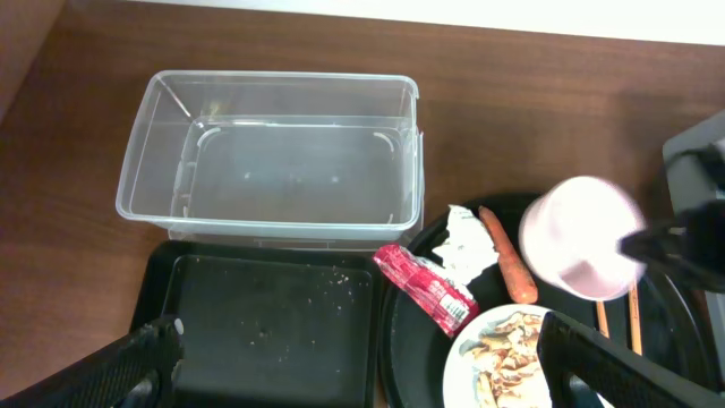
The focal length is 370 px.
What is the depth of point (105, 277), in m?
0.457
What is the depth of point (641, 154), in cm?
50.7
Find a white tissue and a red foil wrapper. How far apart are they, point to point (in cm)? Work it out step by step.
White tissue: pixel (467, 253), depth ≈ 43.7 cm
Red foil wrapper: pixel (416, 275), depth ≈ 42.1 cm
Offset across the image ≈ 6.7 cm
Depth offset = 43.7 − 42.1 = 1.6 cm
Straight-line distance = √(offset across the image² + depth offset²) = √(6.7² + 1.6²) = 6.9 cm
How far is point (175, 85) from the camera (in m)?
0.466
